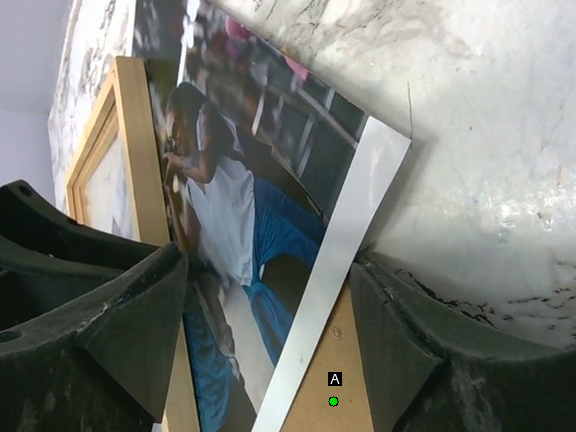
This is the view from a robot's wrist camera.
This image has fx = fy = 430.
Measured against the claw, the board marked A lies right.
